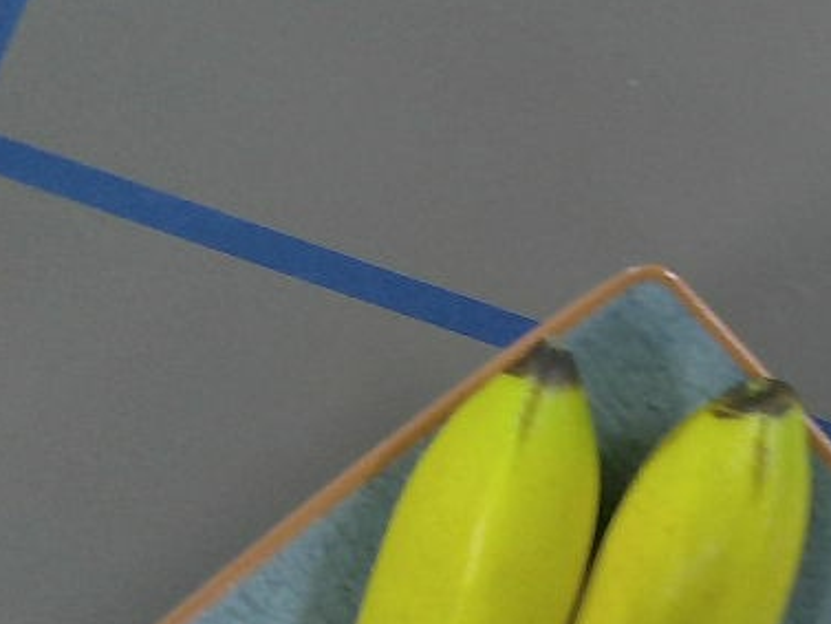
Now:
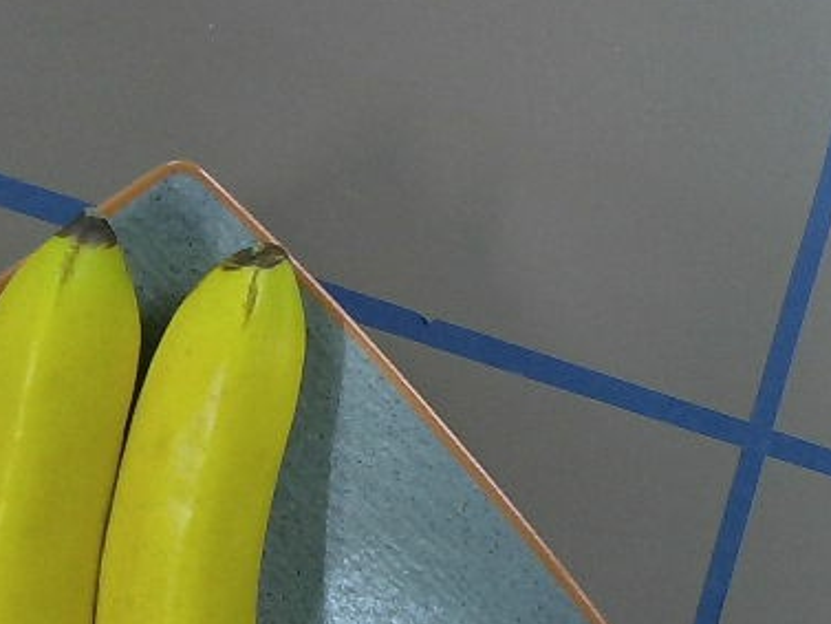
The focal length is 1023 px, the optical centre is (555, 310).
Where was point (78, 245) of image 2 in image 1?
[538, 389]
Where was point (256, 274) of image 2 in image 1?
[764, 425]
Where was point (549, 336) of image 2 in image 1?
out of view
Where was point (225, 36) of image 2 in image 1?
[642, 92]
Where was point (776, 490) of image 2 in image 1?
out of view
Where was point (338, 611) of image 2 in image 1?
out of view
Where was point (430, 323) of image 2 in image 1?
out of view
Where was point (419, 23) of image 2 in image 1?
out of view
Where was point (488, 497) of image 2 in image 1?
out of view
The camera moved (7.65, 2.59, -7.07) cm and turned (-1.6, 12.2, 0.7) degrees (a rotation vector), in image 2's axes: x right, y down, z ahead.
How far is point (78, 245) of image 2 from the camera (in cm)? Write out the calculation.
Same point in image 1: (538, 389)
Lens distortion: small
With the camera's turn undone = (538, 389) rotated by (1.6, -12.2, -0.7) degrees = (317, 363)
Disparity in x = 317 - 78 = 239 px
Pixels from centre = 317 - 555 = -238 px
Depth = (focal length × move right - pixels from centre × move ahead) / disparity = (1023 × 7.65 - (-238) × (-7.07)) / 239 = (7825.95 - 1682.66) / 239 = 6143.29 / 239 = 25.7 cm
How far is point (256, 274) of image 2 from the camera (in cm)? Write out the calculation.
Same point in image 1: (764, 425)
Lens distortion: small
With the camera's turn undone = (764, 425) rotated by (1.6, -12.2, -0.7) degrees = (544, 393)
Disparity in x = 544 - 256 = 288 px
Pixels from centre = 544 - 555 = -11 px
Depth = (focal length × move right - pixels from centre × move ahead) / disparity = (1023 × 7.65 - (-11) × (-7.07)) / 288 = (7825.95 - 77.77) / 288 = 7748.18 / 288 = 26.9 cm
